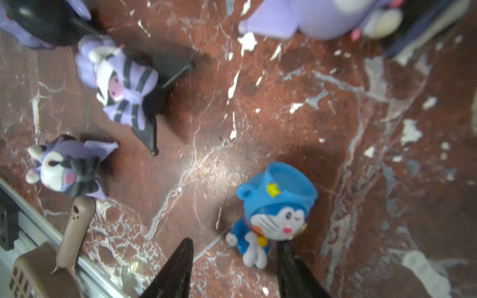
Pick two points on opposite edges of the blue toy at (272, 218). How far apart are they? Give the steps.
Real size ≈ 3.0 cm
Edge pixels: (240, 185), (292, 238)
Size in pixels = √((292 − 240)² + (238 − 185)²) = 74 px
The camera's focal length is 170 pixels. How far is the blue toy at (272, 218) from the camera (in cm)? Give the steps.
Depth = focal length × real size ÷ size in pixels = 170 × 3.0 ÷ 74 = 6.9 cm
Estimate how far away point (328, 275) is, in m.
0.089
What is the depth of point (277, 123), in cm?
8.8
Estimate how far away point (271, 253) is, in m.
0.099
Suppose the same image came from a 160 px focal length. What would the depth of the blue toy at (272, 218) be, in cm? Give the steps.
Depth = focal length × real size ÷ size in pixels = 160 × 3.0 ÷ 74 = 6.5 cm
